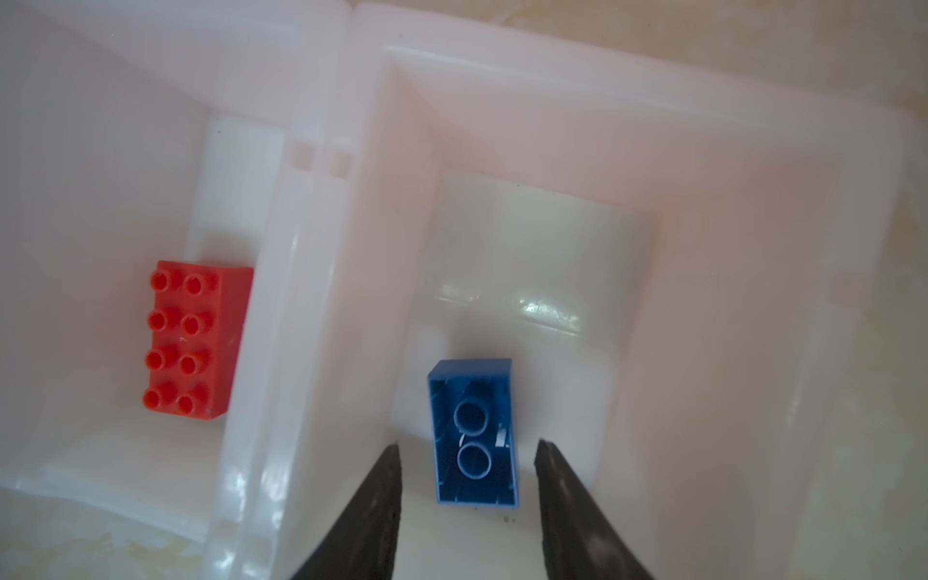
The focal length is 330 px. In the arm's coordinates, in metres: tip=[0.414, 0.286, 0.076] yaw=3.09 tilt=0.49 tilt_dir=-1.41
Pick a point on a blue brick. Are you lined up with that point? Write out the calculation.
Blue brick: pixel (469, 385)
Spot straight below the gripper: (471, 425)
Gap right in the image ≈ -0.002 m
Gap up in the image ≈ 0.011 m
Image right, in the arm's axes = (cos(yaw), sin(yaw)) = (cos(3.09), sin(3.09)) = (-0.999, 0.052)
Image up, in the arm's axes = (-sin(yaw), cos(yaw)) = (-0.052, -0.999)
Move = gap right × image right + gap up × image up = -0.002 × (-0.999, 0.052) + 0.011 × (-0.052, -0.999) = (0.001, -0.011) m
New position = tip + move = (0.414, 0.286) + (0.001, -0.011) = (0.415, 0.275) m
Length of the move = √(0.001² + (-0.011)²) = 0.011 m
Lined up (within 0.02 m)? 0.011 < 0.02, so yes
